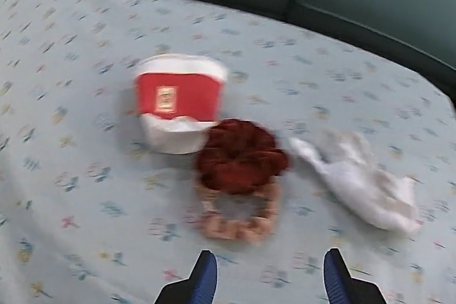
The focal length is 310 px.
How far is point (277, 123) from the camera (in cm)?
30.6
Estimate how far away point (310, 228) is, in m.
0.27
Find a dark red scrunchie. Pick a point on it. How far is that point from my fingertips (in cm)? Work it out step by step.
Where the fingertips would meet: pixel (268, 256), depth ~ 13.1 cm
Dark red scrunchie: pixel (238, 160), depth ~ 23.1 cm
Forward = object depth - fingertip depth = 23.1 - 13.1 = 10.0 cm
Right of the fingertips ~ -2.3 cm
Down from the fingertips ~ -4.7 cm
Total distance = sqrt(forward**2 + right**2 + down**2) = sqrt(10.0**2 + (-2.3)**2 + (-4.7)**2) = 11.3 cm
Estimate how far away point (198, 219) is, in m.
0.24
